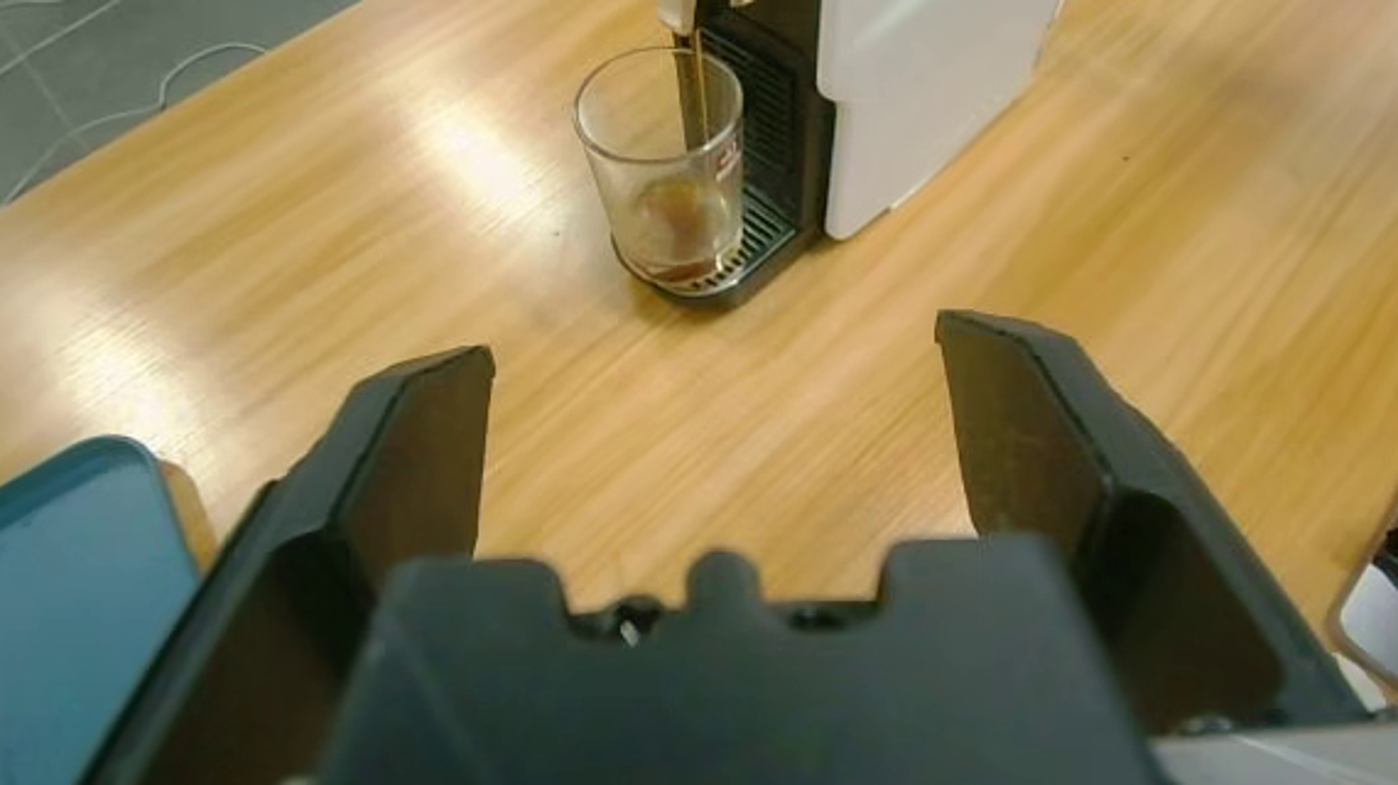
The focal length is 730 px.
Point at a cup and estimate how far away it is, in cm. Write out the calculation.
Position in the image: (658, 116)
Edge pixels: (658, 47), (658, 283)
Span in the image = 283 - 47 = 236 px
Physical span ≈ 10.6 cm
Depth = focal length · physical span / span in the image = 730 · 10.6 / 236 = 32.8 cm
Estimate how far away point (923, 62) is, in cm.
33.4
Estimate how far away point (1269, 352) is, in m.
0.354
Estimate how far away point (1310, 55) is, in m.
0.455
